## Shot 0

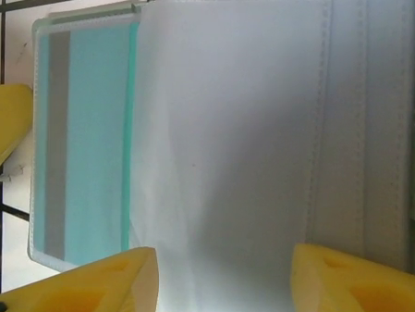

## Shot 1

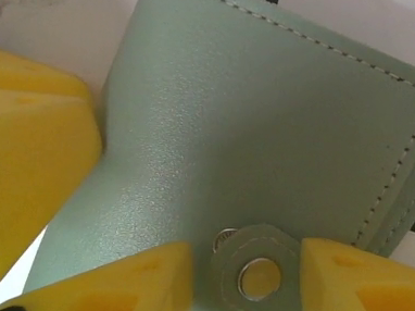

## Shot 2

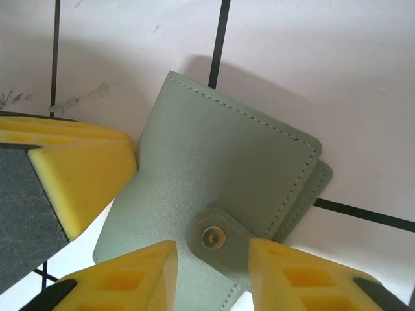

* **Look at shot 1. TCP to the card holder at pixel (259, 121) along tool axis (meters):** 0.012
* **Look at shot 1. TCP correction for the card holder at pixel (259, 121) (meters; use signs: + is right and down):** (+0.003, -0.028)
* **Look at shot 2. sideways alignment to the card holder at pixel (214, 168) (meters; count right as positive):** +0.001
